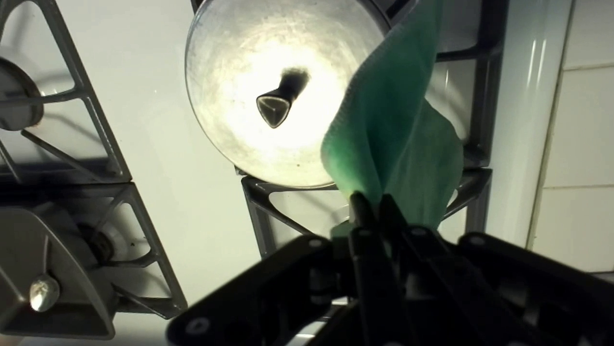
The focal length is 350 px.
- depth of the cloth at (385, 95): 16 centimeters
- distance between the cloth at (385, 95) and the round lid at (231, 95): 14 centimeters
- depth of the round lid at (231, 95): 26 centimeters
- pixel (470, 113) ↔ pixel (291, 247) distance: 29 centimeters
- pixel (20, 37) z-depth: 38 centimeters
